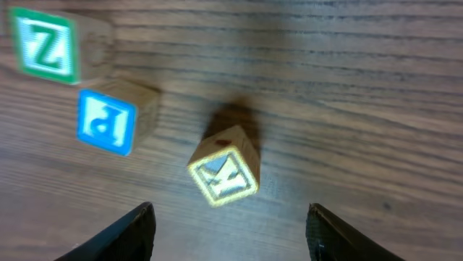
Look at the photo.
I'm teleoperating. How do I nudge the gripper in its own frame to get to the yellow block at (x=225, y=170)?
You'd move 0.2 centimeters left, 0.2 centimeters up and 2.8 centimeters forward.
